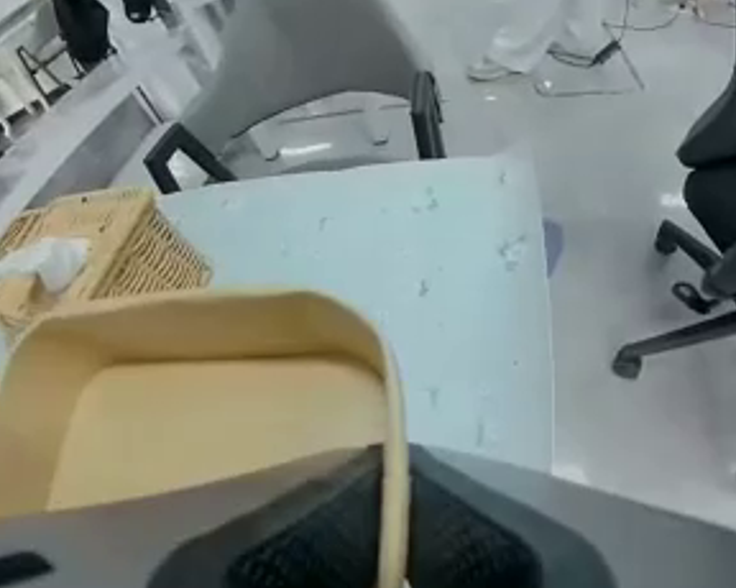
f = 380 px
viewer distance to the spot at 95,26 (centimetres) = 83.5
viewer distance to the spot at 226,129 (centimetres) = 73.0
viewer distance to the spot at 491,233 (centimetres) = 27.9
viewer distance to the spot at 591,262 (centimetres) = 94.8
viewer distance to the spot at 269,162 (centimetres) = 161.6
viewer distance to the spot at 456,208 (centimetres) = 30.4
